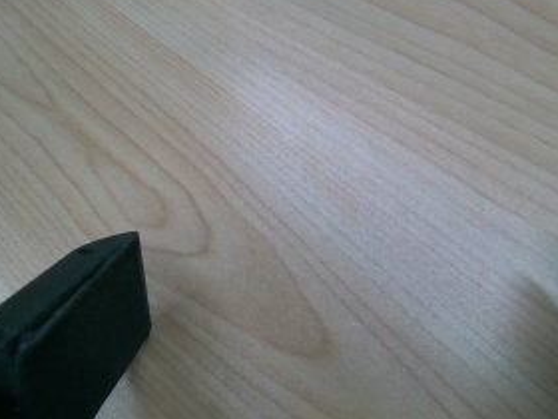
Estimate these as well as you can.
[request] Quick one: depth of the spot at 329,208? Roughly is fine. Tell me briefly.
[reply] The camera sees the spot at 329,208 at a depth of 11 centimeters.
[request] Distance between the spot at 58,208 and the spot at 529,76 please
Roughly is fine. Tell me briefly.
[reply] Taking depth into account, the spot at 58,208 and the spot at 529,76 are 14 centimeters apart.
[request] If I'm looking through this camera, how far away is the spot at 58,208? Roughly is fine. Tell me briefly.
[reply] Along the camera's viewing axis, the spot at 58,208 is 11 centimeters out.
[request] Does the spot at 529,76 fall at a range of less than 6 centimeters from the camera?
[reply] No
